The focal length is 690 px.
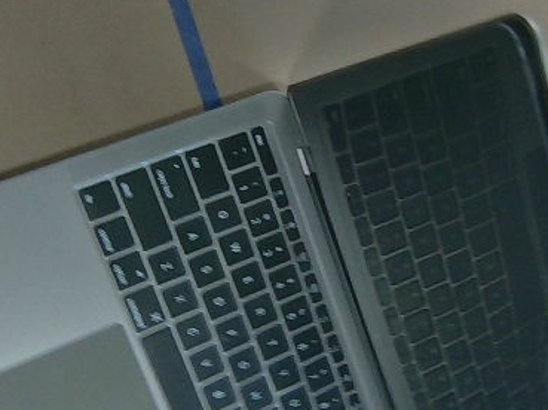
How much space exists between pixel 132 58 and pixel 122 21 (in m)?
0.019

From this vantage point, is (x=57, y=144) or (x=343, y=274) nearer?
(x=57, y=144)

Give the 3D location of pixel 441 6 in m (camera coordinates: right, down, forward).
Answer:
(0.099, -0.117, 0.403)

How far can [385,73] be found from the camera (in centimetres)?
39.3

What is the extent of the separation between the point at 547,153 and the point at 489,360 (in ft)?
0.769

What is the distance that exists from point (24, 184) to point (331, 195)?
16.0 cm

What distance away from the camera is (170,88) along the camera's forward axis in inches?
14.47

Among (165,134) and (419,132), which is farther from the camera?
(419,132)

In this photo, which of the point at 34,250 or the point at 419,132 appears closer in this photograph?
the point at 34,250

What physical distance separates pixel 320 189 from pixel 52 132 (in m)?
0.143

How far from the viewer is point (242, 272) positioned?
0.380 m

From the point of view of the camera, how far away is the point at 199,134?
37.0 centimetres

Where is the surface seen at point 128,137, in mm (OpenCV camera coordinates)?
(-75, -35, 364)

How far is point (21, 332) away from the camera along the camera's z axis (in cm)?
35.5

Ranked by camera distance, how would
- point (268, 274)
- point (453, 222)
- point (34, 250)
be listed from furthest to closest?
point (453, 222)
point (268, 274)
point (34, 250)

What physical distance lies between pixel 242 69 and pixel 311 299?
0.437ft

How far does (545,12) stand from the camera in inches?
16.58

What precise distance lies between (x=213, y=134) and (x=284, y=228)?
0.211 feet

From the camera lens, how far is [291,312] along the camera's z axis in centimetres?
38.8

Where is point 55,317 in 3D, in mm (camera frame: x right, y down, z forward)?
(-110, 57, 358)

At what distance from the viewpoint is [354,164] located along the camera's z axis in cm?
39.2

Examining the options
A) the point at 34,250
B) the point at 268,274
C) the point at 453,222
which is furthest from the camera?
the point at 453,222

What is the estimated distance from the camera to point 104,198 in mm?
360
